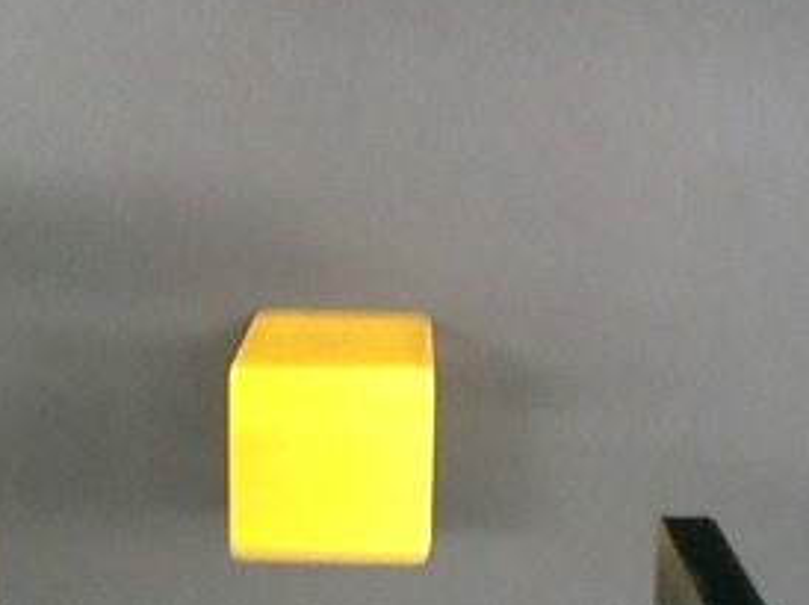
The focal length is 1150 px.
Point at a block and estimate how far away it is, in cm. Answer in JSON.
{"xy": [332, 438], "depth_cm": 27.3}
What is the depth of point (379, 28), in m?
0.31
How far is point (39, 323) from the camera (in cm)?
32.3
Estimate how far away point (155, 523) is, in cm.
33.1
